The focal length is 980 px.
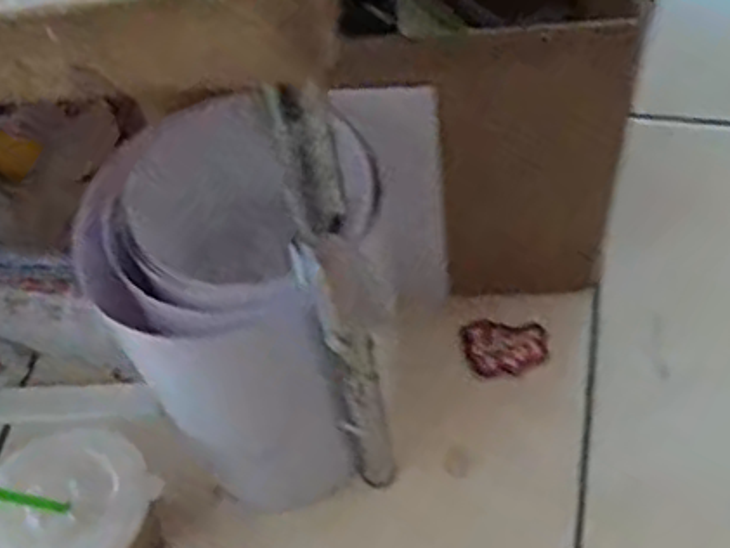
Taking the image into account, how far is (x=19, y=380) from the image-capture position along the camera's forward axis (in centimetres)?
72.2

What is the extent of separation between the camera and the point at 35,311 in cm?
69.1

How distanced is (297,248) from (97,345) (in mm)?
329

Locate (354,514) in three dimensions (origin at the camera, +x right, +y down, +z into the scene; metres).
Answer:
(-0.007, 0.159, 0.650)

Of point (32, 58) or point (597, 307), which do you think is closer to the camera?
point (32, 58)

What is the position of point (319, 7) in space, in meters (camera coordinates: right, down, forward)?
(-0.014, -0.081, 0.300)

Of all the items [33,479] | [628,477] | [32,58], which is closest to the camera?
[32,58]

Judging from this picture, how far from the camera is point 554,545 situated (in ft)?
2.055

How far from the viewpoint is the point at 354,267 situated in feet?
1.380

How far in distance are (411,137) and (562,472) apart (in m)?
0.248

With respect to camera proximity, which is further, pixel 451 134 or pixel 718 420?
pixel 718 420

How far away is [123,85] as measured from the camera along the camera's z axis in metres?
0.306

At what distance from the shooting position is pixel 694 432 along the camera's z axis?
657mm

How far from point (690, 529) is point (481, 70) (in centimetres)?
33.4

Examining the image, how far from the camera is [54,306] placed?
0.690m

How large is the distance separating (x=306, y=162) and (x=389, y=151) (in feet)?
1.058

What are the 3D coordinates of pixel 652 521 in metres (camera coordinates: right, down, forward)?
(0.188, 0.161, 0.635)

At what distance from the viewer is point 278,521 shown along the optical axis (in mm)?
652

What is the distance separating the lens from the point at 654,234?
0.692 metres

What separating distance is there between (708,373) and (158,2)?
0.513 metres

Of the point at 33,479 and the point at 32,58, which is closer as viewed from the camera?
the point at 32,58

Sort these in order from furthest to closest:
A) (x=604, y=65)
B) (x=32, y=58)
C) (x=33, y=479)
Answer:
(x=33, y=479) > (x=604, y=65) > (x=32, y=58)

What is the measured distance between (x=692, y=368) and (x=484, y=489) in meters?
0.168
